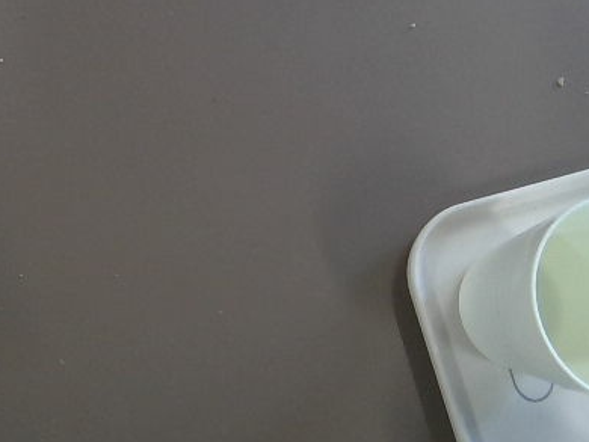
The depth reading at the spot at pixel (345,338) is 13.0 in.
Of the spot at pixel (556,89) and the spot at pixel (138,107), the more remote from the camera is the spot at pixel (556,89).
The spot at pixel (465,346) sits 13.4 in from the camera.
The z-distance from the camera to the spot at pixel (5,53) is 12.4 in.
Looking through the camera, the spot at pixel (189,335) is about 12.3 in away.
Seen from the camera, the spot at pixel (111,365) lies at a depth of 11.9 in.
